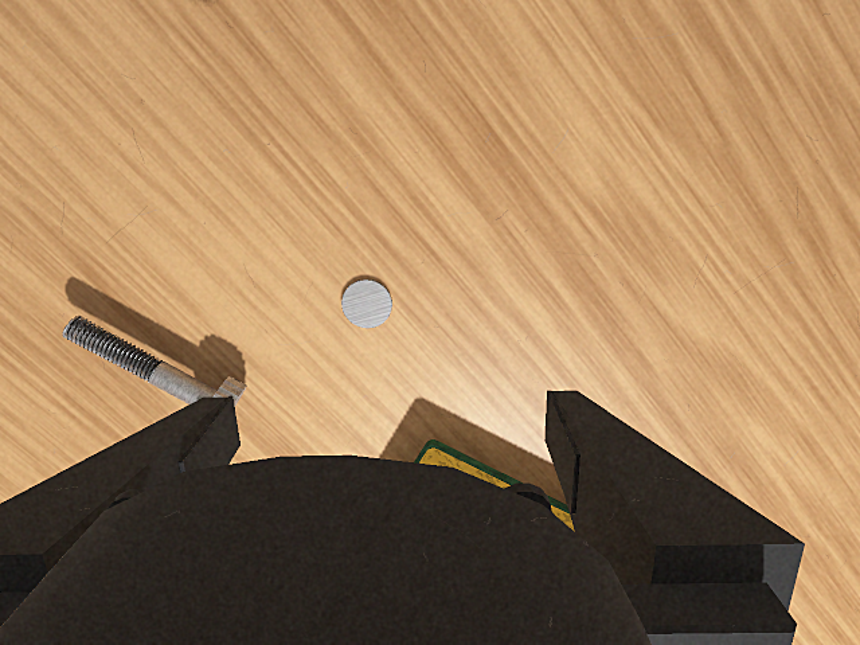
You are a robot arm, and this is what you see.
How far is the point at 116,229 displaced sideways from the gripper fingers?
Roughly 11.0 cm to the left for the point at 116,229.
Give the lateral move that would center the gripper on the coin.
1.7 cm to the left or so.
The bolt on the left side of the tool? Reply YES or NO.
YES
